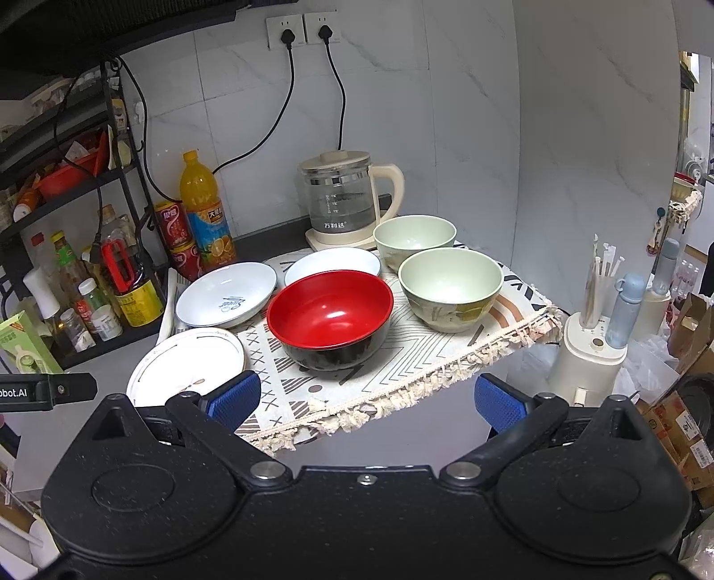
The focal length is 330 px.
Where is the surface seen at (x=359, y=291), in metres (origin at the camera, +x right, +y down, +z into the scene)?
(-0.010, -0.006, 0.496)

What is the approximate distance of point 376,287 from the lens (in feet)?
1.548

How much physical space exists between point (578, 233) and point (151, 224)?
1246 millimetres

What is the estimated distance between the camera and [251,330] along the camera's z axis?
535mm

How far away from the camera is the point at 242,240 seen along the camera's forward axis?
2.521 feet

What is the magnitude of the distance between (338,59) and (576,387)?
1.063 meters

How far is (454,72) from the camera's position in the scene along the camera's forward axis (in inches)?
31.35

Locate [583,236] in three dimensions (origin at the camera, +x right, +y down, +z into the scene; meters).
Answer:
(0.730, -0.197, 0.936)

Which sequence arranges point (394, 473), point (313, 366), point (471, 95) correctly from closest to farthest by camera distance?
point (394, 473) → point (313, 366) → point (471, 95)

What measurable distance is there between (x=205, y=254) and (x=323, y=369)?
0.446 metres

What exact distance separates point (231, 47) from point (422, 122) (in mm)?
552

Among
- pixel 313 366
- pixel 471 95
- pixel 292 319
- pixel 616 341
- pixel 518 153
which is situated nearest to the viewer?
pixel 313 366

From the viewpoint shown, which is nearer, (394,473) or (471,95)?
(394,473)

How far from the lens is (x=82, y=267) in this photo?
1.650 ft

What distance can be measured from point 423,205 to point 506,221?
1.387 feet

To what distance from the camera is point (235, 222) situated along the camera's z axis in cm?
75.9

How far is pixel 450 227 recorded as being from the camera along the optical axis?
0.613 meters

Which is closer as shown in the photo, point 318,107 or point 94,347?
point 94,347

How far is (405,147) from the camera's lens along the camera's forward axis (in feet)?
2.817

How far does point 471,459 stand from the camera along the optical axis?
0.060 m

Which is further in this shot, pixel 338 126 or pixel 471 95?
pixel 471 95

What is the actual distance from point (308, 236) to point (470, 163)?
0.598 m

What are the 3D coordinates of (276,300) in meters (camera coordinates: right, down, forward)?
(-0.127, 0.009, 0.459)
